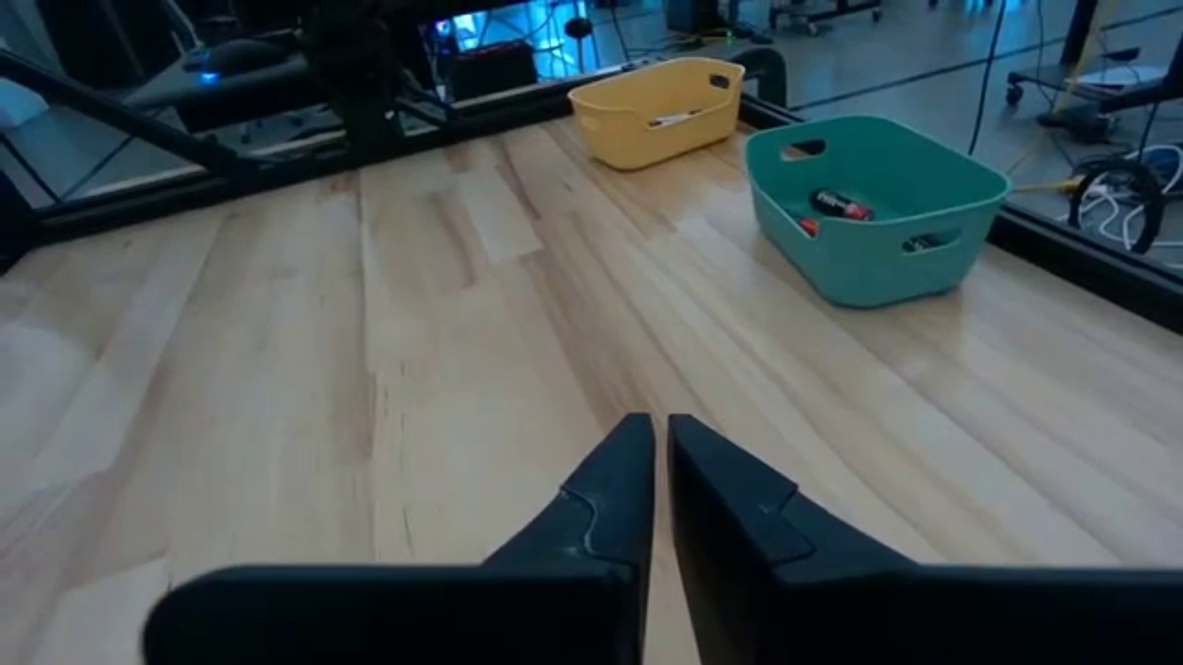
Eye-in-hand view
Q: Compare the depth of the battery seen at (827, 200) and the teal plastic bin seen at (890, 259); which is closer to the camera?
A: The nearer one is the teal plastic bin.
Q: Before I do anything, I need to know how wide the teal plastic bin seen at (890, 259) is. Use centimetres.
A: roughly 15.5 cm
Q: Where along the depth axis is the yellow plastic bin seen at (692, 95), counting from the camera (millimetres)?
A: Estimated at 621 mm.
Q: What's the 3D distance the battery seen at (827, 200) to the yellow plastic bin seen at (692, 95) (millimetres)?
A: Looks like 263 mm.
